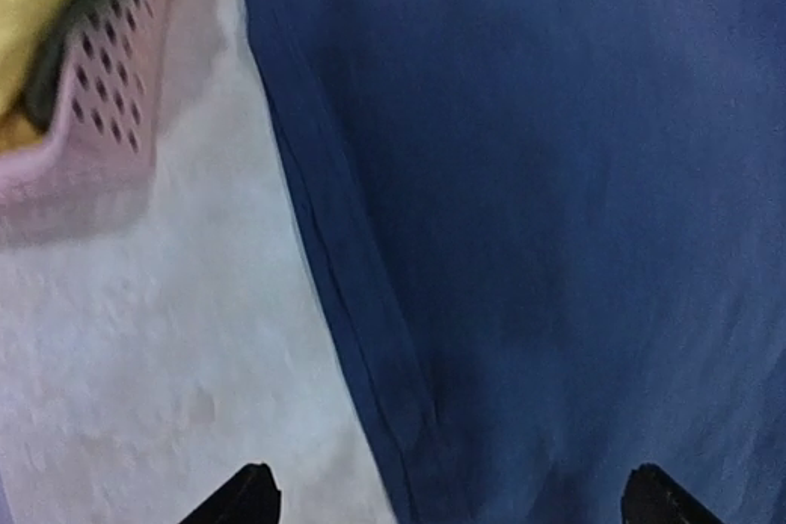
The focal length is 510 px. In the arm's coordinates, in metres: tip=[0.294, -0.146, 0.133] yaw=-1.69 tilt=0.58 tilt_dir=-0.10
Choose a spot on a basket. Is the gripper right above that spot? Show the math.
Basket: pixel (98, 142)
Where the gripper would land: (455, 394)
Gap right in the image ≈ -0.155 m
Gap up in the image ≈ 0.104 m
Image right, in the arm's axes = (cos(yaw), sin(yaw)) = (cos(-1.69), sin(-1.69)) = (-0.119, -0.993)
Image up, in the arm's axes = (-sin(yaw), cos(yaw)) = (0.993, -0.119)
Move = gap right × image right + gap up × image up = -0.155 × (-0.119, -0.993) + 0.104 × (0.993, -0.119) = (0.122, 0.142) m
New position = tip + move = (0.294, -0.146) + (0.122, 0.142) = (0.416, -0.004) m
Length of the move = √(0.122² + 0.142²) = 0.187 m
Lined up (within 0.02 m)? 0.187 ≥ 0.02, so no
